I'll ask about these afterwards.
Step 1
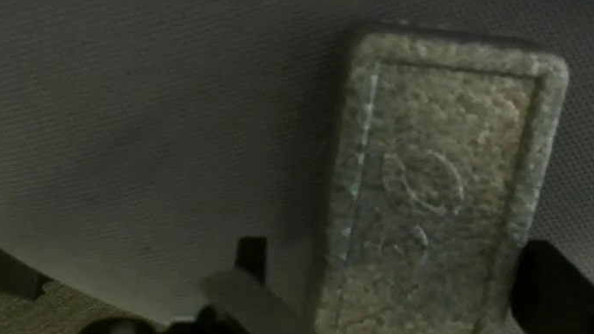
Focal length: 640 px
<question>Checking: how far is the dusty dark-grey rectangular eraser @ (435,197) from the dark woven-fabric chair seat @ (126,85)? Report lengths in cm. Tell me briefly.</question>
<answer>About 9.1cm, straight-line.</answer>
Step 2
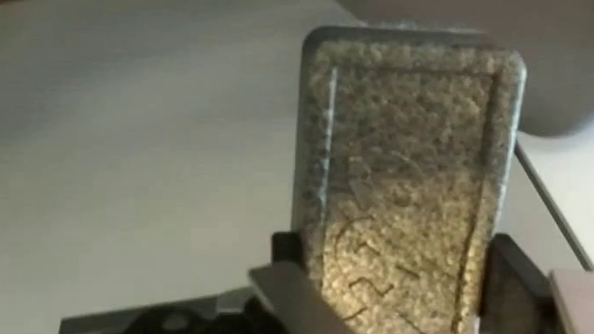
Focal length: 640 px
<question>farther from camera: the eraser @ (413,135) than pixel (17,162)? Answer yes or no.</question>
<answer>no</answer>
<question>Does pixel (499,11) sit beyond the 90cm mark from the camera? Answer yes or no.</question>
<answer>no</answer>
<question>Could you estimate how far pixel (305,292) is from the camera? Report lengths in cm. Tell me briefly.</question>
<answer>Looks like 12.3cm.</answer>
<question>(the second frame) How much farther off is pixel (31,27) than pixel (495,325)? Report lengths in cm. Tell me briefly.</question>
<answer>Approximately 94.9cm.</answer>
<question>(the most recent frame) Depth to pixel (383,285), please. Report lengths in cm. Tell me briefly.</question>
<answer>Close to 16.6cm.</answer>
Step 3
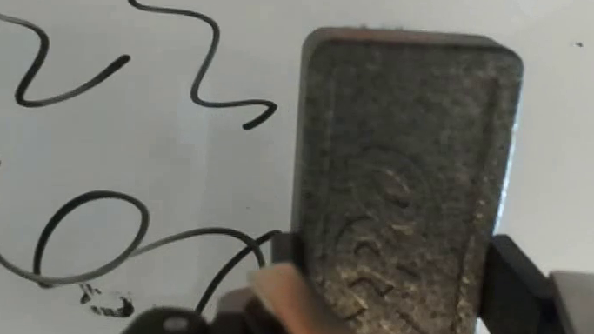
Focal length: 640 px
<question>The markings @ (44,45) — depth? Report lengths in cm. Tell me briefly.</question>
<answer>Close to 26.8cm.</answer>
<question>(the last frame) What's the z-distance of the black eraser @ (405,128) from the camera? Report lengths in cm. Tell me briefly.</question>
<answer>Roughly 15.9cm.</answer>
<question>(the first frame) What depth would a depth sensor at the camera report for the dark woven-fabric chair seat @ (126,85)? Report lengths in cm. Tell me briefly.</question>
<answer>The dark woven-fabric chair seat @ (126,85) sits about 18.1cm away.</answer>
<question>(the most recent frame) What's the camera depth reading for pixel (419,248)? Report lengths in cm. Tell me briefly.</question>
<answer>16.5cm or so.</answer>
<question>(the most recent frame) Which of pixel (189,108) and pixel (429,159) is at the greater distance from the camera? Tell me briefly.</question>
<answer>Pixel (189,108) is the more distant one.</answer>
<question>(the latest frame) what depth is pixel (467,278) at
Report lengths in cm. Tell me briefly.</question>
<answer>Maybe 16.7cm.</answer>
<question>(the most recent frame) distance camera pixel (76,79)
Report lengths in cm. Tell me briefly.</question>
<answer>Depth: 26.8cm.</answer>
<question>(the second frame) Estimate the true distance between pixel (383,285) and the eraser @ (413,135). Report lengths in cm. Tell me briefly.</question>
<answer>Approximately 4.0cm.</answer>
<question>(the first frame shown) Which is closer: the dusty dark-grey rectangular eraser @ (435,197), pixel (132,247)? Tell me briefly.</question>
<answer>That's the dusty dark-grey rectangular eraser @ (435,197).</answer>
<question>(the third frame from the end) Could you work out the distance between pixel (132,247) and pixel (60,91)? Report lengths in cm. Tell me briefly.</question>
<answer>Roughly 5.4cm.</answer>
